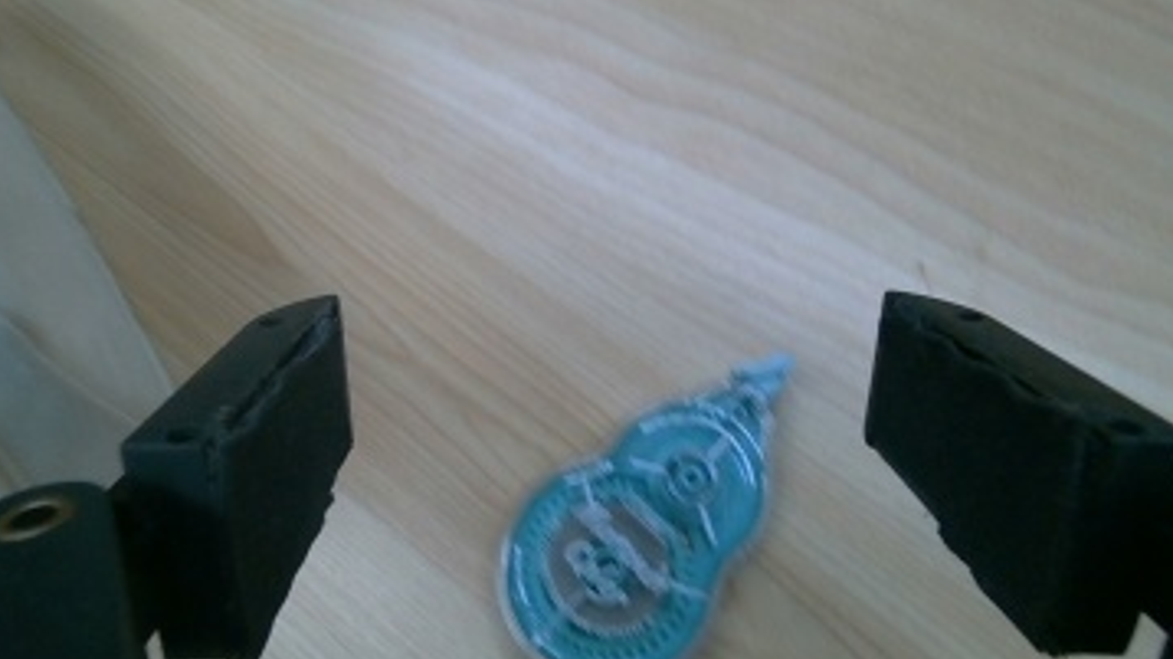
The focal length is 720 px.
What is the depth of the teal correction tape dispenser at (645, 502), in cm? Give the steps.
True size: about 4.1 cm
Edge pixels: (578, 466), (737, 553)
Size in pixels = sqrt((737 - 578)^2 + (553 - 466)^2) = 181 px
Distance = focal length * true size / size in pixels = 720 * 4.1 / 181 = 16.3 cm
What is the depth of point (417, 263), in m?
0.207
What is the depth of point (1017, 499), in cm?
7.1
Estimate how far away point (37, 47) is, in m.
0.249
